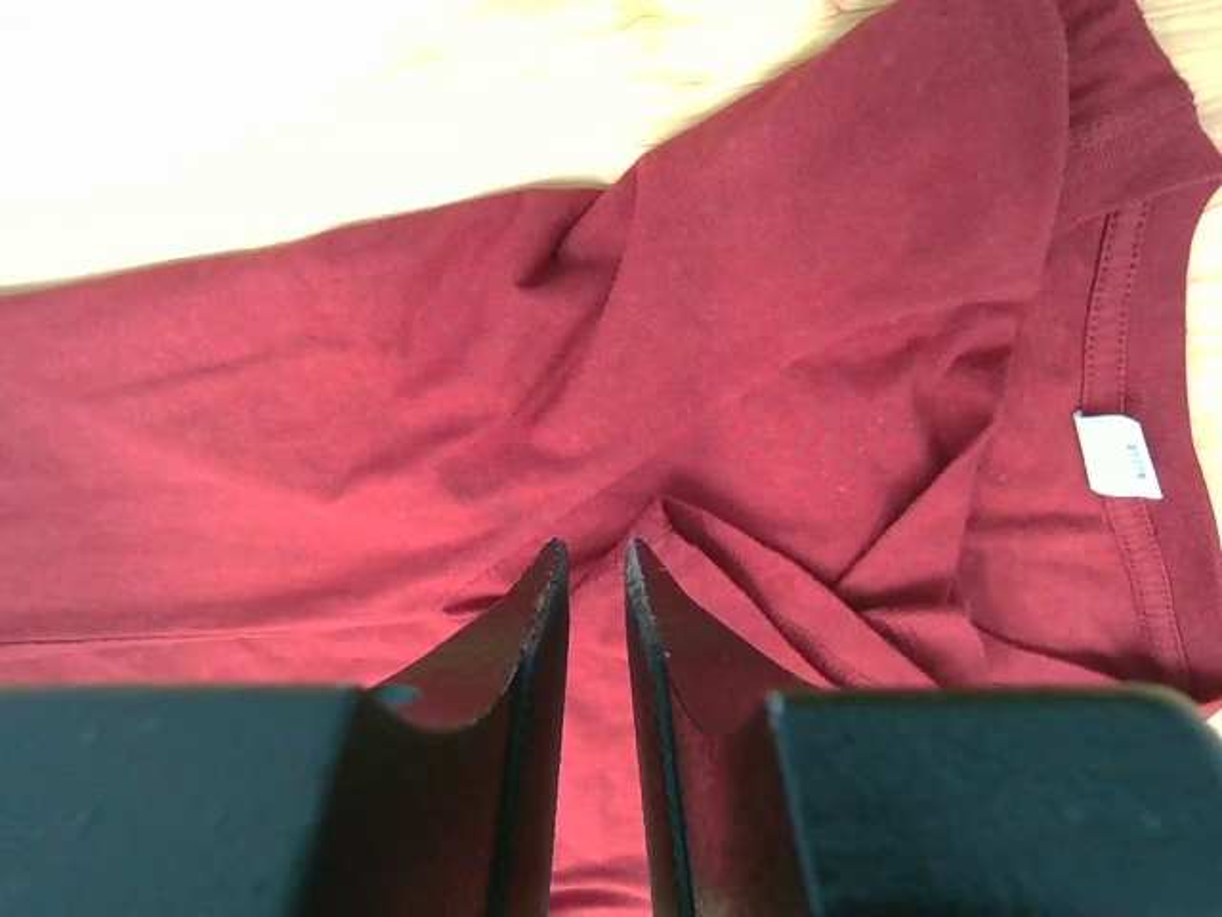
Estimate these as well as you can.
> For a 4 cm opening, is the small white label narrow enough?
Yes.
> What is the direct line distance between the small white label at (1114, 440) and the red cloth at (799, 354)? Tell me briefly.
9.5 cm
